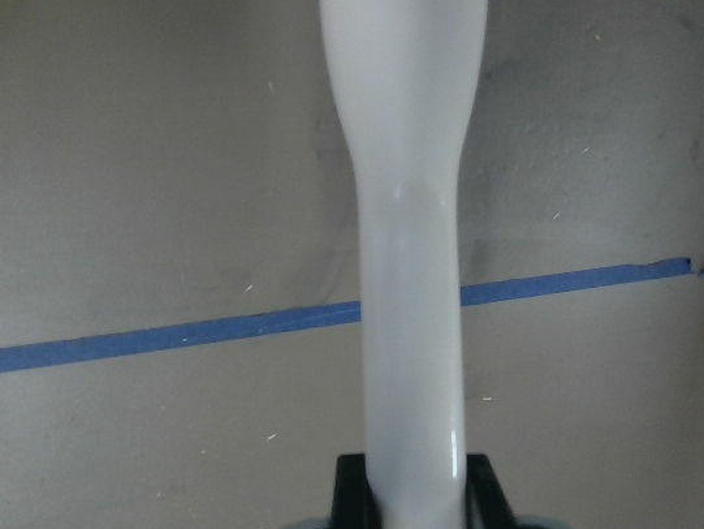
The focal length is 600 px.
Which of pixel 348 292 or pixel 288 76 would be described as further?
pixel 348 292

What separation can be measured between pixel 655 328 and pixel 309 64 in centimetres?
22.1

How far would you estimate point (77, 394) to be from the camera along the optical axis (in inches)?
9.39

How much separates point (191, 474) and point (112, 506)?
0.114 ft

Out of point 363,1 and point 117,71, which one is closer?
point 363,1

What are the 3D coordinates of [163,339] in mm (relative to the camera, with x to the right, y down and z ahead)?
(-75, 30, 241)

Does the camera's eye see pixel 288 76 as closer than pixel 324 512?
Yes

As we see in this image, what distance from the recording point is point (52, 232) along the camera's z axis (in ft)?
0.72

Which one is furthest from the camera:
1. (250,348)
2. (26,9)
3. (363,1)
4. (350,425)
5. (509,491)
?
(509,491)

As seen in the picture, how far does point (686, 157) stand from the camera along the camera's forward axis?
28.1cm

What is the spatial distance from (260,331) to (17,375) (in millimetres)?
92

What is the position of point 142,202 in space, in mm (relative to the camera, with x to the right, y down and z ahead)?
(-77, -23, 223)

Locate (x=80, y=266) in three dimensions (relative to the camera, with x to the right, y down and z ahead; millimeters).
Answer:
(-100, 1, 224)

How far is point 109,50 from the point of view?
0.20 m

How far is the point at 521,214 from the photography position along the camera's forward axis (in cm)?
26.7

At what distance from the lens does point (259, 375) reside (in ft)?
0.84

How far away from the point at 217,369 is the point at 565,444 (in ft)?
0.62

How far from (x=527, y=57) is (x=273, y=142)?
0.357 feet

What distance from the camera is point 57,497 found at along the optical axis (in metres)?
0.25

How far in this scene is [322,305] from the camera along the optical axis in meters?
0.26

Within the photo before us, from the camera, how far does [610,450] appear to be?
32.8 cm

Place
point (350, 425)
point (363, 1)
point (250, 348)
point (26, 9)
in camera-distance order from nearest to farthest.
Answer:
point (363, 1) < point (26, 9) < point (250, 348) < point (350, 425)

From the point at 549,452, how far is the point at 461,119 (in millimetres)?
235
